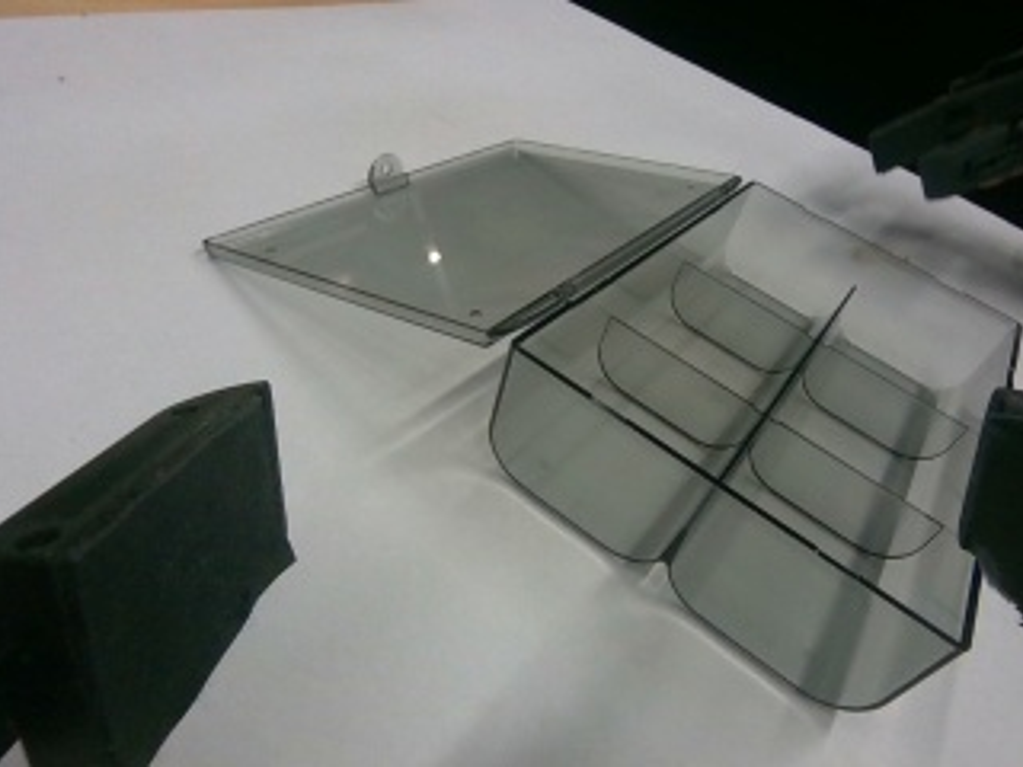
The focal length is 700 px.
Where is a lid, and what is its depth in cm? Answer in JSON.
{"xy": [474, 241], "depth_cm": 28.7}
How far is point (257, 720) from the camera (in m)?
0.139
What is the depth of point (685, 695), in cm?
16.8
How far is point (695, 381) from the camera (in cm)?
25.9
